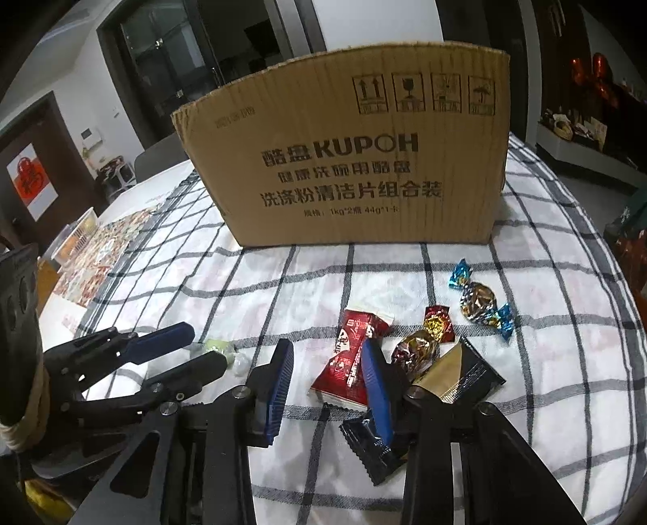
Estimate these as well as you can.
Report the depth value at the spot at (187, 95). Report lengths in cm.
approximately 116.0 centimeters
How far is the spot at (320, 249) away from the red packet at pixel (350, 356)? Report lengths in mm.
approximately 110 millimeters
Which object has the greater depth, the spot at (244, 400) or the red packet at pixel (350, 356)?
the red packet at pixel (350, 356)
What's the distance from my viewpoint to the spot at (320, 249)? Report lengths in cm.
approximately 21.5 centimeters
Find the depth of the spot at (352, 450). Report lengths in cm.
approximately 11.0 centimeters
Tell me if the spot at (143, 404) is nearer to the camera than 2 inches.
nope
